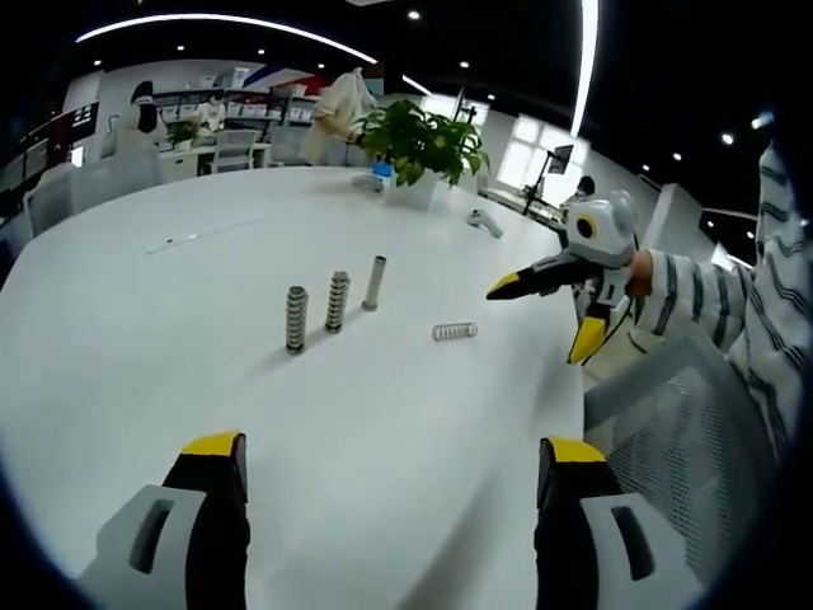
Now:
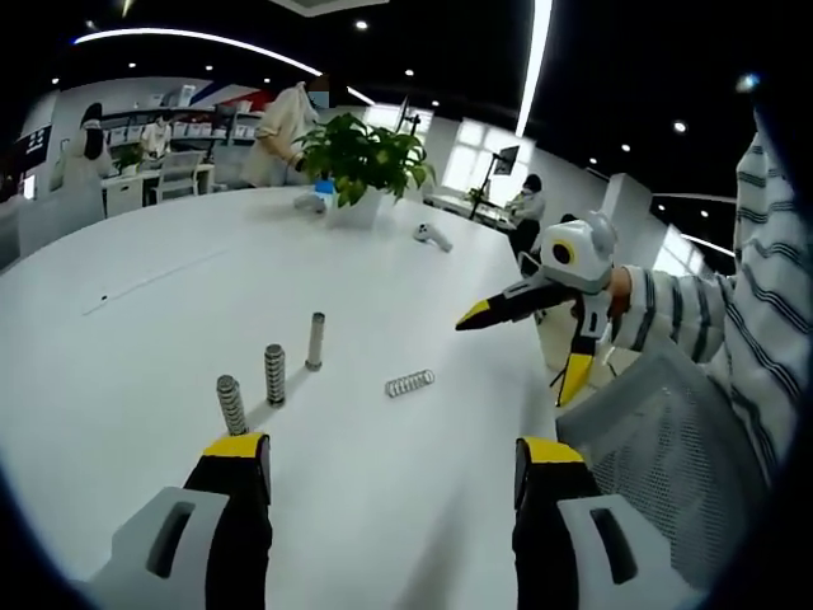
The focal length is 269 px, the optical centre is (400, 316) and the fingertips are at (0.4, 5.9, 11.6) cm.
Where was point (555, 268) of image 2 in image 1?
[580, 243]
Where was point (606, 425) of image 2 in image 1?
[631, 400]
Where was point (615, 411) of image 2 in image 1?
[640, 388]
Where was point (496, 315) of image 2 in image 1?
[525, 288]
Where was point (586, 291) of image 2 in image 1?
[607, 266]
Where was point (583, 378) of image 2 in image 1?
[596, 338]
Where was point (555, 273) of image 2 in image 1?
[580, 249]
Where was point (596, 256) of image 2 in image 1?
[617, 232]
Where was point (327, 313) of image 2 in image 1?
[387, 258]
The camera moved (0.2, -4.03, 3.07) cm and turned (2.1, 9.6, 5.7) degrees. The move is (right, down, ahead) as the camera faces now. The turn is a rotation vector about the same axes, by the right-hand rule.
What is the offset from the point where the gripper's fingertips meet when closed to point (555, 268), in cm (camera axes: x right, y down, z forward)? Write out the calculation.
In image 1: (580, 243)
Lens distortion: too large to triangulate
Estimated depth ≈ 25.2 cm
Right of the camera ≈ 16.7 cm
Down from the camera ≈ -5.1 cm
From the fingertips = (right, down, depth) − fingertips = (16.7, -5.1, 25.2) − (0.4, 5.9, 11.6) = (16.3, -11.0, 13.6) cm
Between the fingers? no
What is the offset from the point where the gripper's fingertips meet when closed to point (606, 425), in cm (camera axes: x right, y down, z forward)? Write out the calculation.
In image 1: (631, 400)
Lens distortion: too large to triangulate
Estimated depth ≈ 21.2 cm
Right of the camera ≈ 22.6 cm
Down from the camera ≈ 11.9 cm
From the fingertips = (right, down, depth) − fingertips = (22.6, 11.9, 21.2) − (0.4, 5.9, 11.6) = (22.2, 6.0, 9.6) cm
Between the fingers? no
